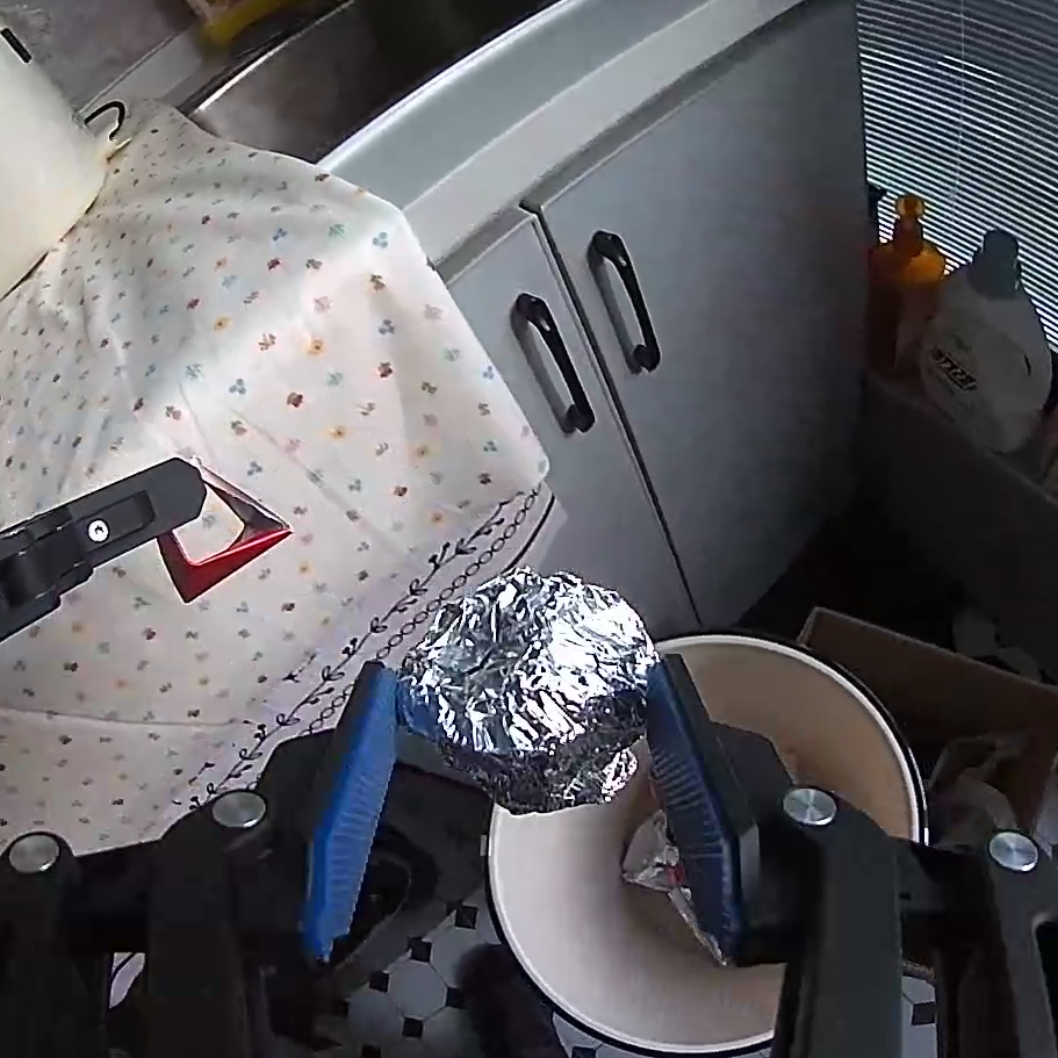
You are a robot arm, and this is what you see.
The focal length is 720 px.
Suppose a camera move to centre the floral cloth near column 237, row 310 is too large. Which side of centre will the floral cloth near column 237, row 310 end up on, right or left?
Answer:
right
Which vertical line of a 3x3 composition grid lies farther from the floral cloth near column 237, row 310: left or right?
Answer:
right
